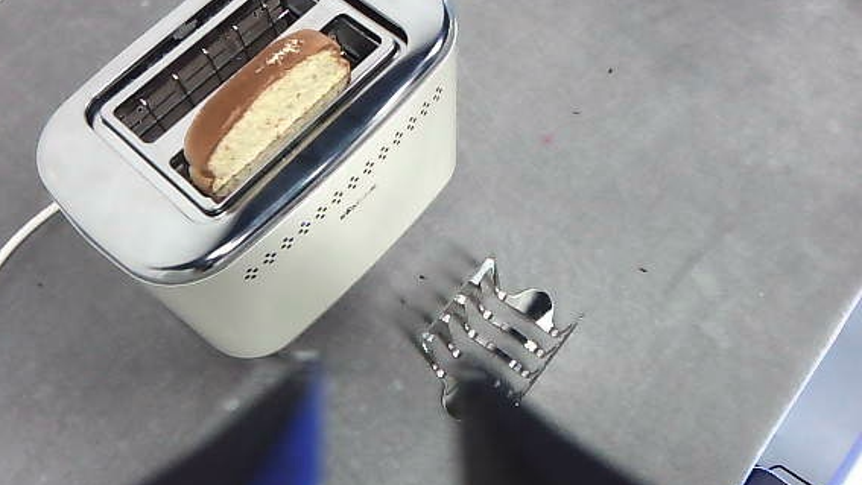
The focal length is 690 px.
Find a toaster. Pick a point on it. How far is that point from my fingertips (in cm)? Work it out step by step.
Where the fingertips would meet: at (386, 377), depth: about 13.3 cm
Toaster: at (248, 263), depth: about 38.3 cm
Forward = object depth - fingertip depth = 38.3 - 13.3 = 25.0 cm
Right of the fingertips: about -7.7 cm
Down from the fingertips: about -1.3 cm
Distance = sqrt(forward^2 + right^2 + down^2) = sqrt(25.0^2 + (-7.7)^2 + (-1.3)^2) = 26.2 cm
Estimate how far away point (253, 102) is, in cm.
34.9
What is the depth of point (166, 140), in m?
0.40
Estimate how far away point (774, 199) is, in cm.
53.8
